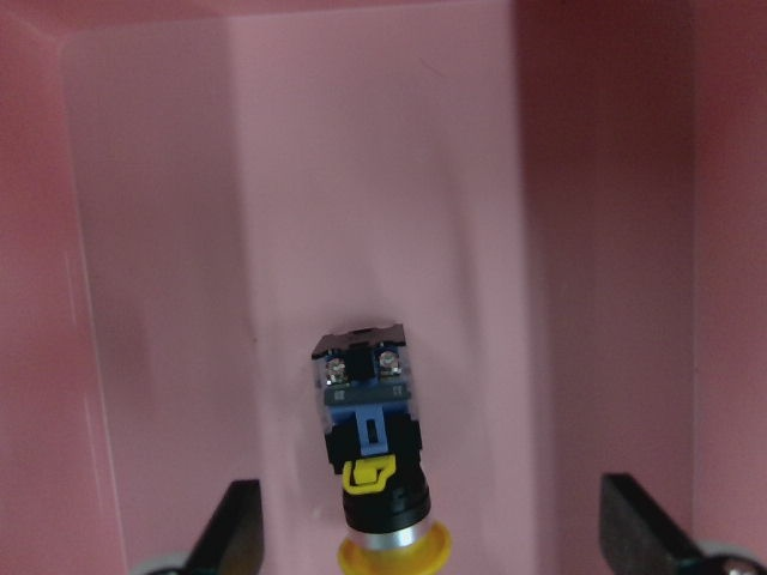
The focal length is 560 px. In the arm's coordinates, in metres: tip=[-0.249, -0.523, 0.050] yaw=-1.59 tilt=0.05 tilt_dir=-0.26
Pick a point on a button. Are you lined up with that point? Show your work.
Button: pixel (366, 455)
Going straight down, the gripper lands at: (424, 473)
Error right in the picture ~ -0.018 m
Error up in the picture ~ 0.009 m
Picture right, in the arm's axes = (cos(yaw), sin(yaw)) = (cos(-1.59), sin(-1.59)) = (-0.019, -1.000)
Picture up, in the arm's axes = (-sin(yaw), cos(yaw)) = (1.000, -0.019)
Move = error right * picture right + error up * picture up = -0.018 * (-0.019, -1.000) + 0.009 * (1.000, -0.019) = (0.009, 0.018) m
Goal = tip + move = (-0.249, -0.523) + (0.009, 0.018) = (-0.240, -0.505) m
Length of the move = sqrt(0.009**2 + 0.018**2) = 0.02012 m
Lined up (within 0.02 m)? 0.02012 >= 0.02, so no
